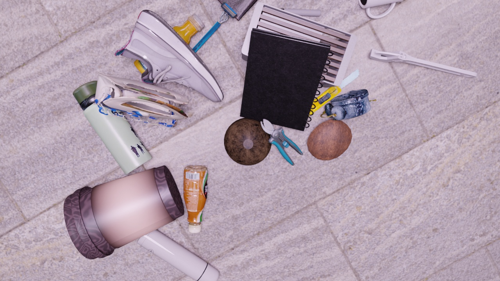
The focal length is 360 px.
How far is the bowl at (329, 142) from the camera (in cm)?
88.3
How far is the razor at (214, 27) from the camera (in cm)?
85.7
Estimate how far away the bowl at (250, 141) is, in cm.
87.9
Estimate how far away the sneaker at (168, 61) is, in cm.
80.9
